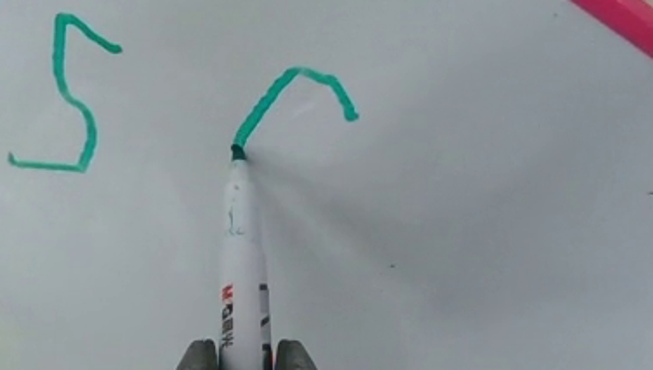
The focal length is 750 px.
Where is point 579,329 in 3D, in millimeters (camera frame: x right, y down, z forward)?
(60, 35, 182)

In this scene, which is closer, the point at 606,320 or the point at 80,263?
the point at 606,320

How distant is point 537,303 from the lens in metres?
0.182

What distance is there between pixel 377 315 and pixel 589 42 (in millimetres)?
91

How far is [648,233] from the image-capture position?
161 millimetres

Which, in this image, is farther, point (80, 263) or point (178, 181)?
point (80, 263)

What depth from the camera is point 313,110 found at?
0.170 metres

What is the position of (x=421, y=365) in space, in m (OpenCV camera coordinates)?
(0.026, 0.050, 0.208)

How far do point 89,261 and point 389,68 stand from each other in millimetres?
120

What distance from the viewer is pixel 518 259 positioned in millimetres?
176

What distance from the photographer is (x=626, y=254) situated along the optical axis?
0.166 m

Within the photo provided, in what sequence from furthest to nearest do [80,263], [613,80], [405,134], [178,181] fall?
1. [80,263]
2. [178,181]
3. [405,134]
4. [613,80]

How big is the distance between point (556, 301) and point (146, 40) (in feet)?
0.371

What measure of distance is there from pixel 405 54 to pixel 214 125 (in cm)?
5.1

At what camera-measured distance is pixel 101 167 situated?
0.663 feet

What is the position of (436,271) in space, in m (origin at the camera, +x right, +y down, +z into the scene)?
(0.027, 0.022, 0.186)

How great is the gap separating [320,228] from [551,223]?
5.6 cm

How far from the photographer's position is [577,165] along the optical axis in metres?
0.157

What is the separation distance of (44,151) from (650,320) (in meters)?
0.160

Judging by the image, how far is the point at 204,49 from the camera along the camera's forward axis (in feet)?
0.556

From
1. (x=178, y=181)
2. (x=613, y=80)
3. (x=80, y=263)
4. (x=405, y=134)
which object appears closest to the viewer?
(x=613, y=80)

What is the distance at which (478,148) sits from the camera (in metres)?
0.162

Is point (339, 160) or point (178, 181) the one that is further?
point (178, 181)
